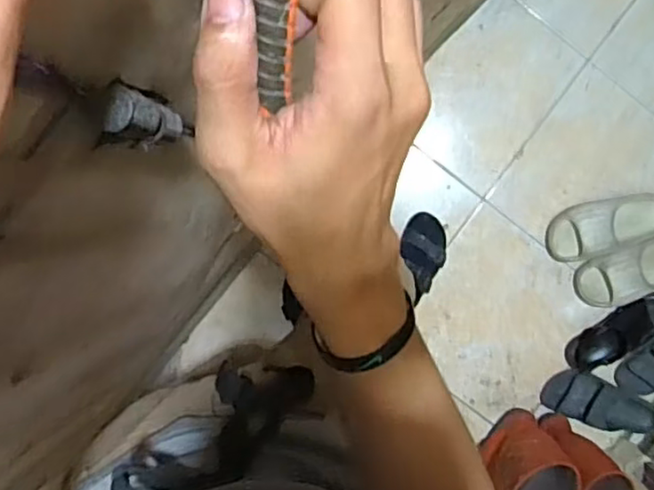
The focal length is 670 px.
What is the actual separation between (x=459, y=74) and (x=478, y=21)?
127 mm

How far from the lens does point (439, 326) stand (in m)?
1.552

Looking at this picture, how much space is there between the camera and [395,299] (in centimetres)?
33.4

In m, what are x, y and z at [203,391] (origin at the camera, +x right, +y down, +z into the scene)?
(-0.113, 0.139, 0.665)

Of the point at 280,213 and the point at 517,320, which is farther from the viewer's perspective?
the point at 517,320

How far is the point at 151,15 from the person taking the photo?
257 millimetres

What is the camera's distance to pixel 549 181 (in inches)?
59.57

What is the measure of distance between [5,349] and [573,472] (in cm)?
107.3

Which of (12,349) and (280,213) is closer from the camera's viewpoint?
(280,213)

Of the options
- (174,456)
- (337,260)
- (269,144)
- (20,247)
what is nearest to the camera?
(269,144)

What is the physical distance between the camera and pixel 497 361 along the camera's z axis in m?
1.557

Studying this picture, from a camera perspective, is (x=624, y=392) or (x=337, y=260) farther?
(x=624, y=392)

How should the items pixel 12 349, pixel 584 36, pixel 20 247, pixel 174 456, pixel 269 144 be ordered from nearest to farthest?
1. pixel 269 144
2. pixel 20 247
3. pixel 12 349
4. pixel 174 456
5. pixel 584 36

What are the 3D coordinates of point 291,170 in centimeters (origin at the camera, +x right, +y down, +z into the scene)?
(-1.2, -2.9, 26.0)

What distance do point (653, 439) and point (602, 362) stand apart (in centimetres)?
21.6

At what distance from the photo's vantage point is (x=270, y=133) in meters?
0.260

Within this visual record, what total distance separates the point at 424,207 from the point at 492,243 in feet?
0.600

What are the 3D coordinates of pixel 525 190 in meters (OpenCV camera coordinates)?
(0.472, -0.129, 1.520)

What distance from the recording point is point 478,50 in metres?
1.501

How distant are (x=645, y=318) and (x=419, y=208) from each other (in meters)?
0.599

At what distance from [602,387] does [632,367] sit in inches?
3.32

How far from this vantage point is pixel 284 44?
0.253 m

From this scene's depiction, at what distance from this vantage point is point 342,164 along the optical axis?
26.1 cm
